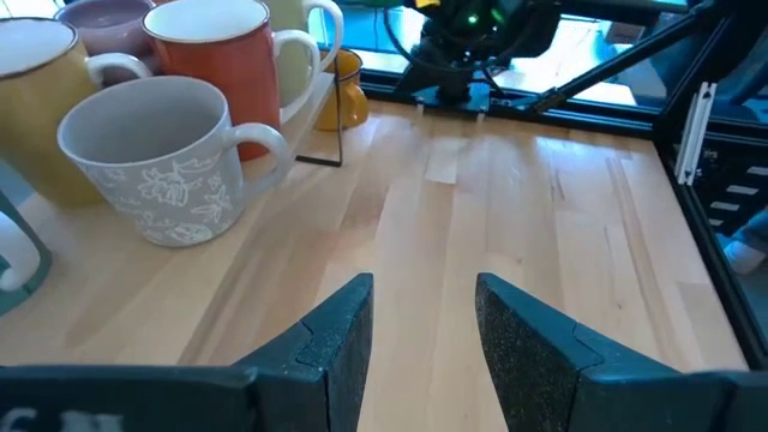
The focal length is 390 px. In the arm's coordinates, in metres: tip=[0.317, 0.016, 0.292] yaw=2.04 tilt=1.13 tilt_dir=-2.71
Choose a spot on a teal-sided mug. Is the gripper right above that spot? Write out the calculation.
Teal-sided mug: at (25, 253)
Spot straight below the gripper: below the picture
Error right in the picture ≈ -0.213 m
Error up in the picture ≈ 0.079 m
Picture right, in the arm's axes = (cos(yaw), sin(yaw)) = (cos(2.04), sin(2.04)) = (-0.452, 0.892)
Picture up, in the arm's axes = (-sin(yaw), cos(yaw)) = (-0.892, -0.452)
Move = error right × picture right + error up × picture up = -0.213 × (-0.452, 0.892) + 0.079 × (-0.892, -0.452) = (0.026, -0.226) m
Goal = tip + move = (0.317, 0.016) + (0.026, -0.226) = (0.343, -0.210) m
Length of the move = √(0.026² + (-0.226)²) = 0.227 m
Lined up (within 0.02 m)? 0.227 ≥ 0.02, so no
